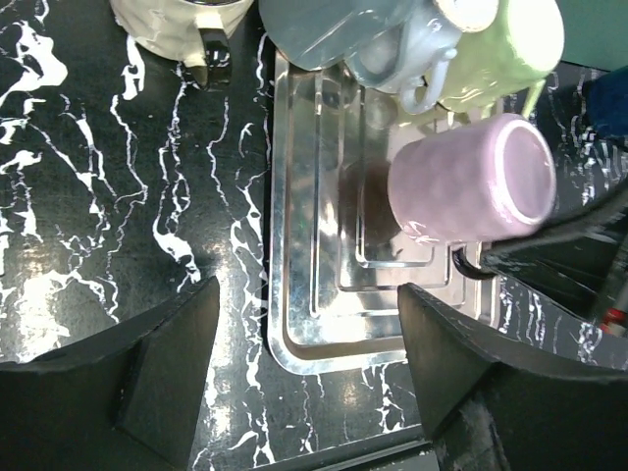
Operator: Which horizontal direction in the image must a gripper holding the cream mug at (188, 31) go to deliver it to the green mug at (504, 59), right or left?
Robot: Right.
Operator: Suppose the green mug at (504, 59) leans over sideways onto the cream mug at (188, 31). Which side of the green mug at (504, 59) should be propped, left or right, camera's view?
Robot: Left.
